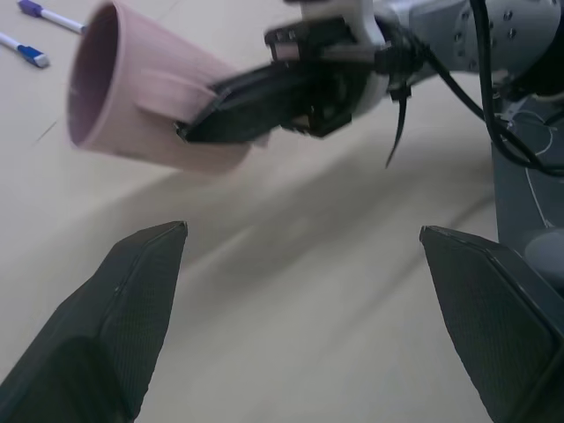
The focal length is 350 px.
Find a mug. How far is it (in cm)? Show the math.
Pixel: (139, 103)
Edges: (150, 161), (176, 36)
Apparent size = √((176 - 150)² + (161 - 36)²) = 128 px
Actual size ≈ 6.5 cm
Depth = focal length · actual size / apparent size = 350 · 6.5 / 128 = 17.8 cm
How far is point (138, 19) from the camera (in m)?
0.163
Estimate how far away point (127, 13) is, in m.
0.162
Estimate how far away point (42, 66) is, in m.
0.367
